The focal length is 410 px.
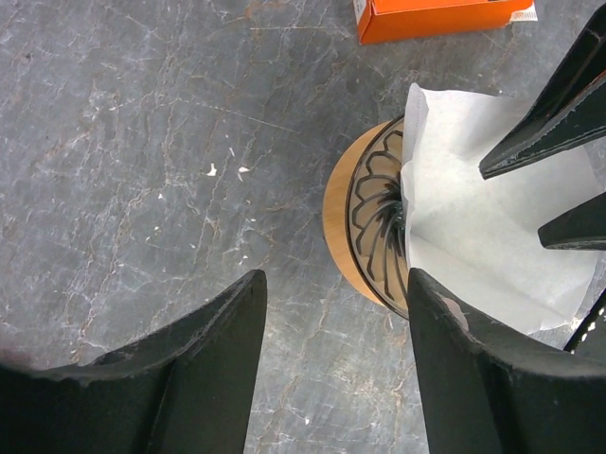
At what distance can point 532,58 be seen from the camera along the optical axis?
0.348 metres

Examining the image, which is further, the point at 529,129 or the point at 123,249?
the point at 123,249

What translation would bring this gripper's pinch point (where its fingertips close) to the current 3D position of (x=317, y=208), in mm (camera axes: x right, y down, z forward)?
(1, -35, 199)

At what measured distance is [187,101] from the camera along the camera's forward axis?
1.121ft

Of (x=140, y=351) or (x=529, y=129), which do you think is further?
(x=529, y=129)

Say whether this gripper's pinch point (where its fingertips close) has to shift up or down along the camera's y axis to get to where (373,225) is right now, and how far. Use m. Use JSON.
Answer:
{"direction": "up", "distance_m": 0.020}

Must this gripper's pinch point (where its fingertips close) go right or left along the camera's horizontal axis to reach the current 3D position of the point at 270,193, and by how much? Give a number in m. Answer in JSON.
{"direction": "left", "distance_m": 0.038}

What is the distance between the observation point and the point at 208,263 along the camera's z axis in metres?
0.347

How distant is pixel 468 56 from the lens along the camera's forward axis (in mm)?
346

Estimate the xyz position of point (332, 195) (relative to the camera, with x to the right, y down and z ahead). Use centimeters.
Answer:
(1.8, -1.9, 24.0)

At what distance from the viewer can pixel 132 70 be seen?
0.340 m

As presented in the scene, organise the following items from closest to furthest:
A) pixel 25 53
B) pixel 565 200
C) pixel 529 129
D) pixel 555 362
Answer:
1. pixel 555 362
2. pixel 529 129
3. pixel 565 200
4. pixel 25 53

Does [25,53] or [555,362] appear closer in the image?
[555,362]

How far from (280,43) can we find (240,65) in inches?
1.53

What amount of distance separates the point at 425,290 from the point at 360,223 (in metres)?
0.073

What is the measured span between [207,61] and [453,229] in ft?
0.836

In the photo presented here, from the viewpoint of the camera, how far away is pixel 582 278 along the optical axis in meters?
0.168

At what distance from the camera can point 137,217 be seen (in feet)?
1.129

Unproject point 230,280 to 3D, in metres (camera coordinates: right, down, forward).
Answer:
(-0.059, 0.045, 0.348)

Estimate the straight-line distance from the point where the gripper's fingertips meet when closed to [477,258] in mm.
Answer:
77

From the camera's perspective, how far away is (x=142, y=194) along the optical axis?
0.343m

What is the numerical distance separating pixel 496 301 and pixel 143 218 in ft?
0.907

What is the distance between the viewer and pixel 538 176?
0.577 ft

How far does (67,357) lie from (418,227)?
1.018 feet

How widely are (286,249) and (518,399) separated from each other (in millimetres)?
297

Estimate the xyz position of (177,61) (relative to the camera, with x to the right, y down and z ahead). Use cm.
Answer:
(-10.1, -13.4, 34.1)

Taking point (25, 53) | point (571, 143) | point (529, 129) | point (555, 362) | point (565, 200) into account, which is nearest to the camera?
point (555, 362)
